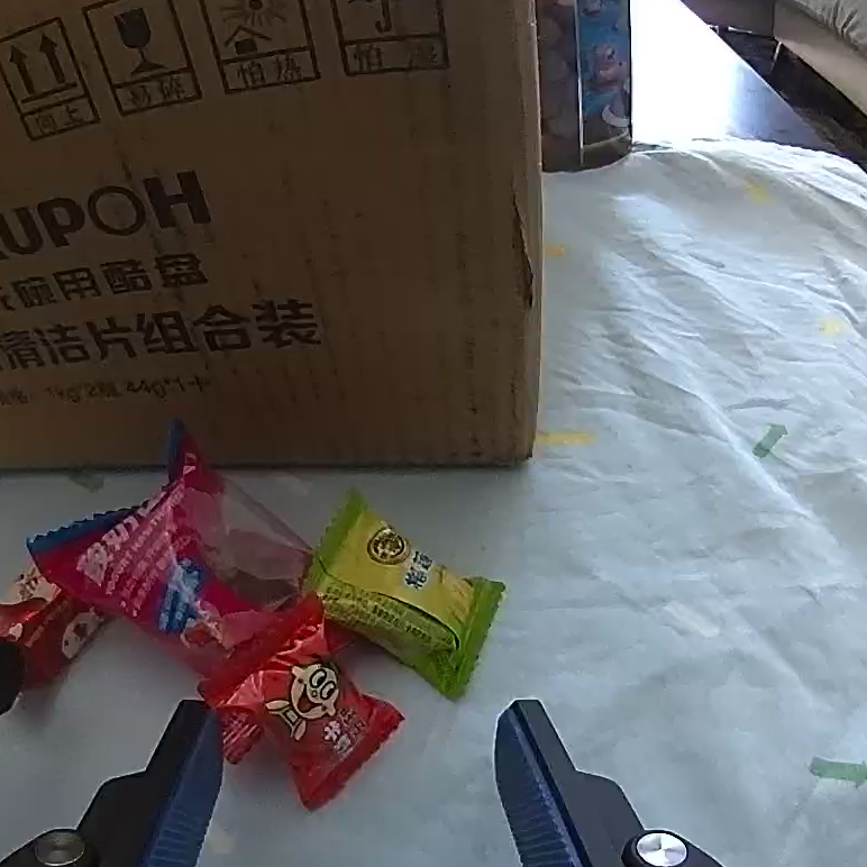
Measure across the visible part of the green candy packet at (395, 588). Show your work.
Physical size ≈ 4.3 cm
Endpoints: (320, 541), (482, 644)
Size in pixels = √((482 − 320)² + (644 − 541)²) = 192 px
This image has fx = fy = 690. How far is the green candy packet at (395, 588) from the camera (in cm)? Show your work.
Distance from the camera = focal length × physical size ÷ size in pixels = 690 × 4.3 ÷ 192 = 15.5 cm
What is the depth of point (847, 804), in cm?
11.2
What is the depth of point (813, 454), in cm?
16.5
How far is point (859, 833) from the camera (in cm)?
10.7
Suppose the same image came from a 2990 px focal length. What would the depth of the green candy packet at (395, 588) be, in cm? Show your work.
Distance from the camera = focal length × physical size ÷ size in pixels = 2990 × 4.3 ÷ 192 = 67.0 cm
